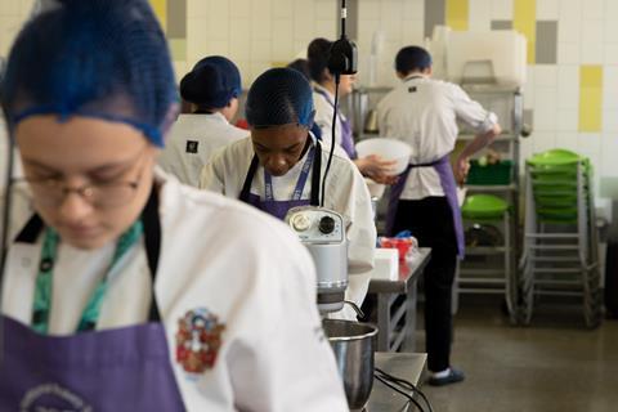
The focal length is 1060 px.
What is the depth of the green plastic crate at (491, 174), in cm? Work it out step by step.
Opposite edges: (468, 172), (511, 172)
Physical size ≈ 28.8 cm
Size in the image = 511 − 468 = 43 px
Depth = focal length × physical size ÷ size in the image = 1060 × 28.8 ÷ 43 = 710.0 cm
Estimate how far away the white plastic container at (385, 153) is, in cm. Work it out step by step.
Opposite edges: (357, 142), (407, 167)
Physical size ≈ 26.3 cm
Size in the image = √((407 − 357)² + (167 − 142)²) = 56 px
Depth = focal length × physical size ÷ size in the image = 1060 × 26.3 ÷ 56 = 497.8 cm
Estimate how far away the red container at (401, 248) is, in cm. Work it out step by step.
Opposite edges: (379, 244), (415, 244)
Physical size ≈ 13.9 cm
Size in the image = 415 − 379 = 36 px
Depth = focal length × physical size ÷ size in the image = 1060 × 13.9 ÷ 36 = 409.3 cm
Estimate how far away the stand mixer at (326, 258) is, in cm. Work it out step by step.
Opposite edges: (303, 205), (342, 308)
Physical size ≈ 21.2 cm
Size in the image = √((342 − 303)² + (308 − 205)²) = 110 px
Depth = focal length × physical size ÷ size in the image = 1060 × 21.2 ÷ 110 = 204.3 cm
